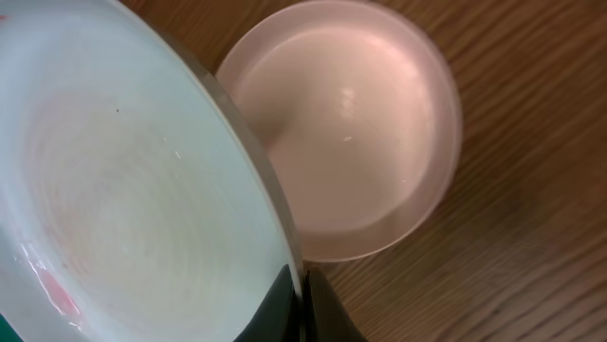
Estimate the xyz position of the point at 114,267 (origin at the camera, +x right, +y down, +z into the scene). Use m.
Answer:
(-0.081, 0.042, 0.133)

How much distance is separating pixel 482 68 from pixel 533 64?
0.097 ft

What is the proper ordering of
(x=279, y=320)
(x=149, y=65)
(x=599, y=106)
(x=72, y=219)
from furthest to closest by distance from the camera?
(x=599, y=106)
(x=72, y=219)
(x=149, y=65)
(x=279, y=320)

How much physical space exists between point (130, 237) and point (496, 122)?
0.23m

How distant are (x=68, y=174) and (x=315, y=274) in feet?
0.38

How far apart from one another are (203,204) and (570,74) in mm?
232

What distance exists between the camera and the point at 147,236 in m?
0.12

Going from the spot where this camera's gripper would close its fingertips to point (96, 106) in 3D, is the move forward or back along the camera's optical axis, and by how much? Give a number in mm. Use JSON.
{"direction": "forward", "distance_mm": 20}

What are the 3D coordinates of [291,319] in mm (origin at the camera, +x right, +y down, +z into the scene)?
(-2, 33, 67)

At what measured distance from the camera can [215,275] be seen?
0.11m

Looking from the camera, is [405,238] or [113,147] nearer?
[113,147]

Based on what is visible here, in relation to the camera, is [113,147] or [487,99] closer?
[113,147]

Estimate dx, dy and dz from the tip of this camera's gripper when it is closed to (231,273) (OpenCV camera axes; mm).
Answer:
(-24, 2, 14)

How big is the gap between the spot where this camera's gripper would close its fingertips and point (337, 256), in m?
0.15

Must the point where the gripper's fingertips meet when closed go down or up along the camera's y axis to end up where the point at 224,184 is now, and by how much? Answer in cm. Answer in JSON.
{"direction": "up", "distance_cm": 3.0}

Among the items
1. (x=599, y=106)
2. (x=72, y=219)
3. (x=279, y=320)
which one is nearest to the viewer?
(x=279, y=320)

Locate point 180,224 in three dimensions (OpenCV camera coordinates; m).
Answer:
(-0.044, 0.020, 0.113)

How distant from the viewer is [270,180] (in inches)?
3.71

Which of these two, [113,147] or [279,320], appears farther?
[113,147]

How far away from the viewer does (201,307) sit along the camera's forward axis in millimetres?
119

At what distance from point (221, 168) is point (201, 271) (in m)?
0.04

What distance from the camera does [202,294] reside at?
0.385ft

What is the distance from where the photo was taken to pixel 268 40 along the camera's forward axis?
9.15 inches

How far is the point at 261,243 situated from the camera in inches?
3.97

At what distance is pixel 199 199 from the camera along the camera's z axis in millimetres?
107

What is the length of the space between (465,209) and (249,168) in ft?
0.60

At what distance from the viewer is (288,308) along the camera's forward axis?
2.63 inches
